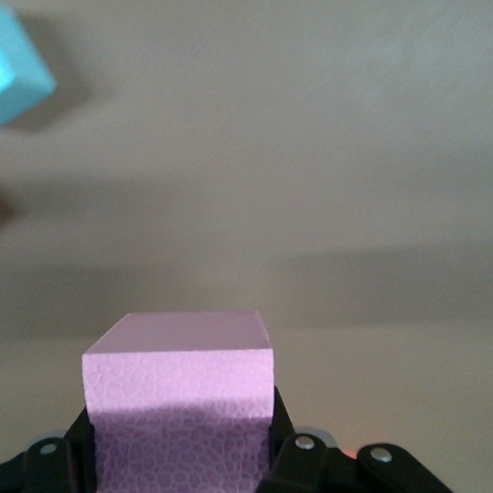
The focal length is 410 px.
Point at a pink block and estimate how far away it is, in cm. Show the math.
Pixel: (178, 383)
Edge pixels: (87, 408), (272, 408)
Size in pixels = 272 - 87 = 185 px
Real size ≈ 5.8 cm
Distance = focal length * real size / size in pixels = 410 * 5.8 / 185 = 12.9 cm
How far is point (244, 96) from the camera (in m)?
0.291
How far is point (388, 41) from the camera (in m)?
0.278
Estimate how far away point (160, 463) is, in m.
0.128
